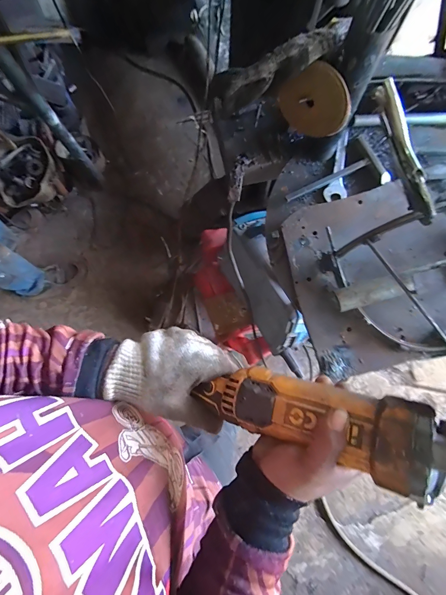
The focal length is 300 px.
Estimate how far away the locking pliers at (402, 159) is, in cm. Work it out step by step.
Edges: (382, 83), (428, 224)
Actual size parallel to the image plane ~ 18.2 cm
Size in pixels = sqrt((428 - 382)**2 + (224 - 83)**2) = 148 px
Depth = focal length * actual size / size in pixels = 300 * 18.2 / 148 = 36.9 cm
